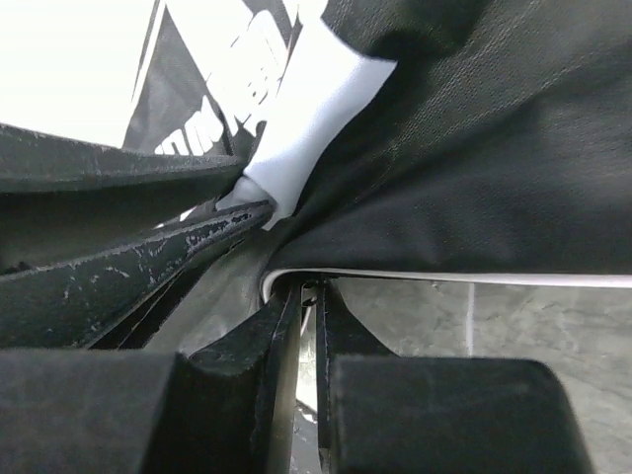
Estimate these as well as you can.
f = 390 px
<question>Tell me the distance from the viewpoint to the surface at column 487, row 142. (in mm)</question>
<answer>Approx. 90 mm</answer>
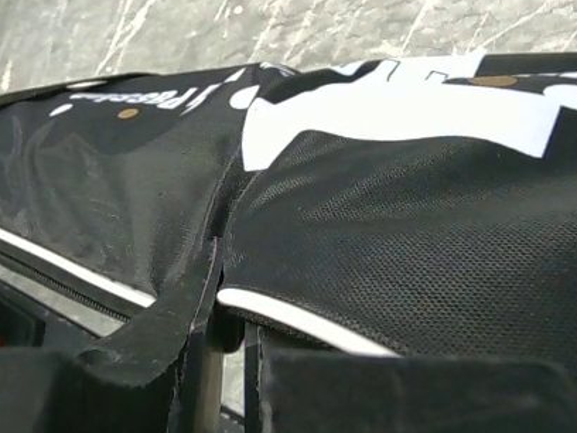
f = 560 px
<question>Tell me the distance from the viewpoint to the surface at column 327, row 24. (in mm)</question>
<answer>Approx. 327 mm</answer>
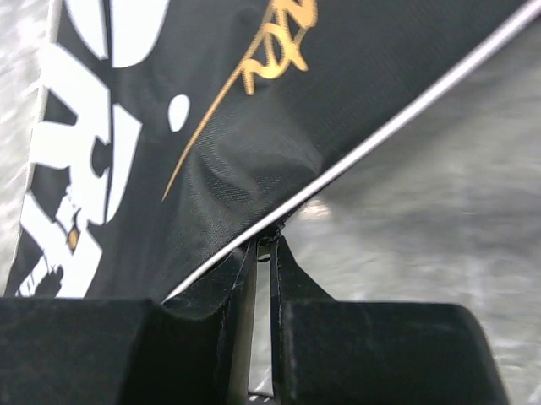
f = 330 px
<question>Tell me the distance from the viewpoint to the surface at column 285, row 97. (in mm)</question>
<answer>Approx. 155 mm</answer>
